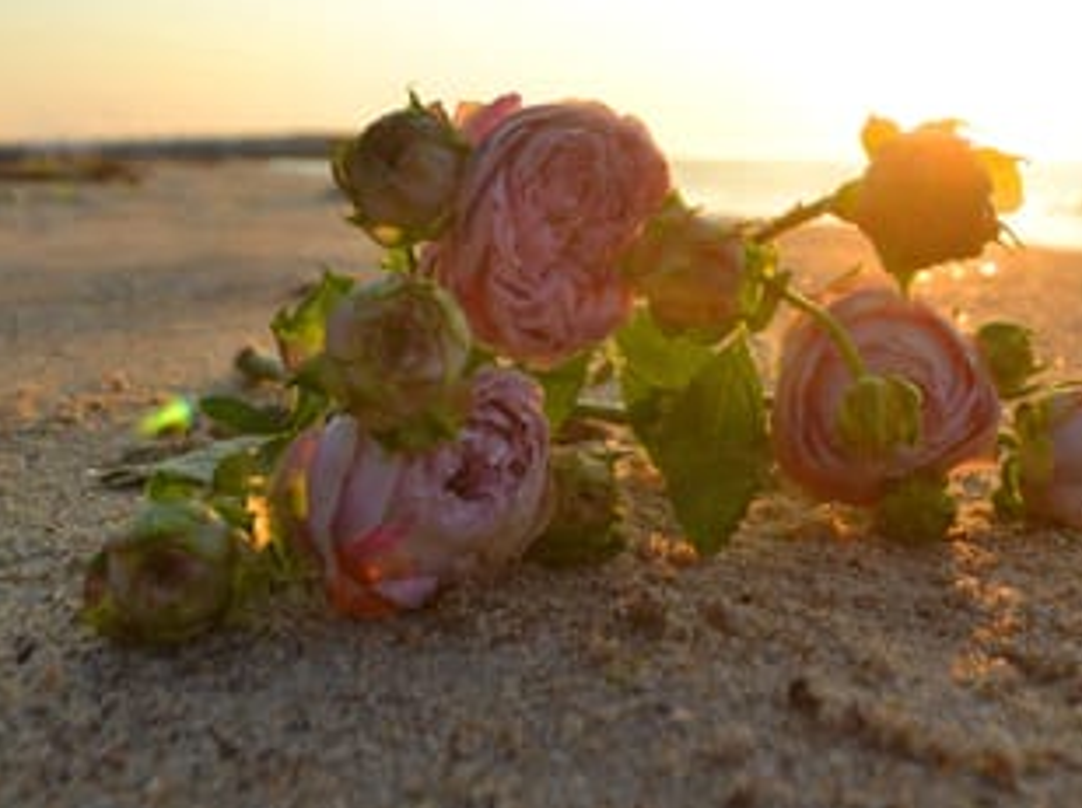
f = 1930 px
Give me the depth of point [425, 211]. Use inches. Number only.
16.1
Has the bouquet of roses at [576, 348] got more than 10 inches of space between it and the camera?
yes
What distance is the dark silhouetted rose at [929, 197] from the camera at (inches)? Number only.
16.4
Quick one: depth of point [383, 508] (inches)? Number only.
15.5
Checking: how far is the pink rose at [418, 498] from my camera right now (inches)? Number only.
15.5
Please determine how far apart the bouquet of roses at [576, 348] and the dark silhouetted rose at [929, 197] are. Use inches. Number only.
3.3
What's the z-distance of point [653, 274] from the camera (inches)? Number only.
16.1
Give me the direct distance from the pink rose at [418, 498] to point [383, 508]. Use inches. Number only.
0.3
